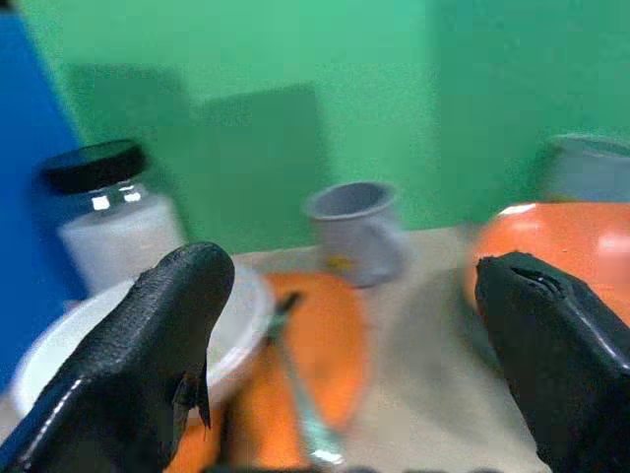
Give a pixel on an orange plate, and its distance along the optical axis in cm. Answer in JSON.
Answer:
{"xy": [315, 365], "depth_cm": 28.8}

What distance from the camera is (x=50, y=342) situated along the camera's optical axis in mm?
274

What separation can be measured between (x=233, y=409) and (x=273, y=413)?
2.8cm

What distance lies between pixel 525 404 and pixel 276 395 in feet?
0.69

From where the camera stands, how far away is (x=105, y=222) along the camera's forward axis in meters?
0.38

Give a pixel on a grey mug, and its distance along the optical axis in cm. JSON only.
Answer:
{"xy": [359, 231], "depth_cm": 34.6}

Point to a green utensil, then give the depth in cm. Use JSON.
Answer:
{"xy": [294, 384], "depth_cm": 26.6}

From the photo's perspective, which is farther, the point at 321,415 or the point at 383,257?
the point at 383,257

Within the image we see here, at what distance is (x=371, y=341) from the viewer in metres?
0.31

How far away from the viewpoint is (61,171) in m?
0.36

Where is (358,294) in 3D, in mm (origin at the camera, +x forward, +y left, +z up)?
(369, -37, -52)

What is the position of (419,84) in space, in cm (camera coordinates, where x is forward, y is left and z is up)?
(39.6, -10.0, 14.9)

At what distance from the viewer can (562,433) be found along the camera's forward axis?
0.07 m

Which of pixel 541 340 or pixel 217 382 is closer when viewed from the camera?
pixel 541 340

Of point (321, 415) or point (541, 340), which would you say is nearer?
point (541, 340)

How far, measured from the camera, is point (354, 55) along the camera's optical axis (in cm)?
39.0

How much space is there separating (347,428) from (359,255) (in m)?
0.15

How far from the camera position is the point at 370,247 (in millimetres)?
352

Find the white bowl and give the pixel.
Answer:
(232,316)

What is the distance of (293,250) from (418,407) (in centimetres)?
25.0

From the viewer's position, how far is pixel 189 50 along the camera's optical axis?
39.8cm
